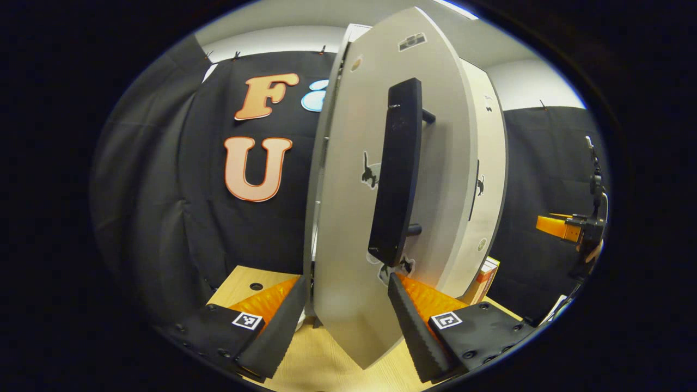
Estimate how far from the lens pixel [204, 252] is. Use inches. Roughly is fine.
25 inches
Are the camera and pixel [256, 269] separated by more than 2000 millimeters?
No
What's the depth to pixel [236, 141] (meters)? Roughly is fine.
0.63 meters
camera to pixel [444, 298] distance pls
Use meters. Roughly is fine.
0.09 meters
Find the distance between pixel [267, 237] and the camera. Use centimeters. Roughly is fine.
73 centimeters
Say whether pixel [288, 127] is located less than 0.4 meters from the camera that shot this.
No
